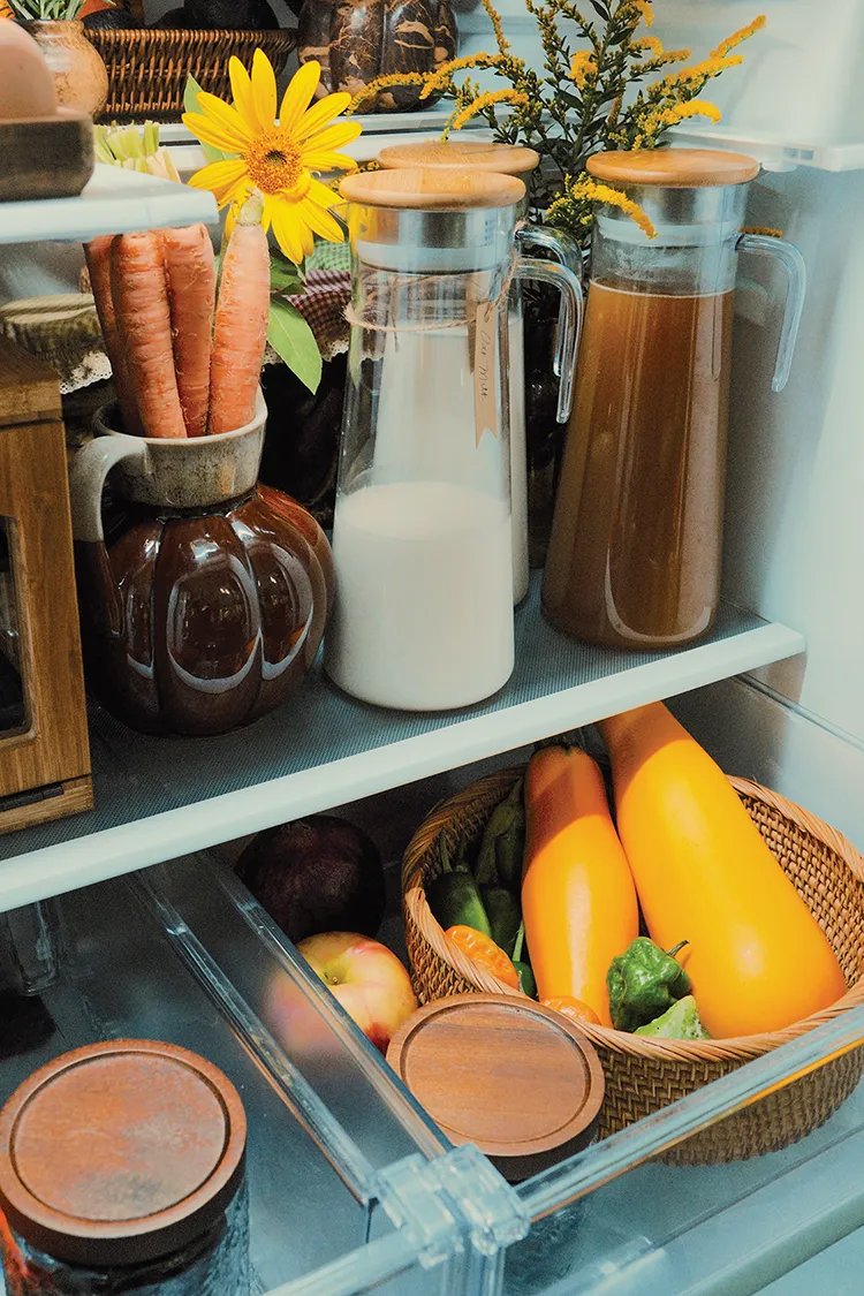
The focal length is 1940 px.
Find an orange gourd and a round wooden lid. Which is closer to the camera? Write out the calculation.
Orange gourd: pixel (714, 881), depth ≈ 106.6 cm
Round wooden lid: pixel (501, 1077), depth ≈ 93.5 cm
Depths: 93.5 < 106.6
Closer to the camera: round wooden lid
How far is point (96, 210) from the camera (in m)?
0.78
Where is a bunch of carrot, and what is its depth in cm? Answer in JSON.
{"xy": [183, 324], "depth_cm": 90.0}
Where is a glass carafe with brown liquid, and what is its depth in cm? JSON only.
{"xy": [656, 402], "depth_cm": 102.8}
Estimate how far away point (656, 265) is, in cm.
101.1
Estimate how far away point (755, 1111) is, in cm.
88.5
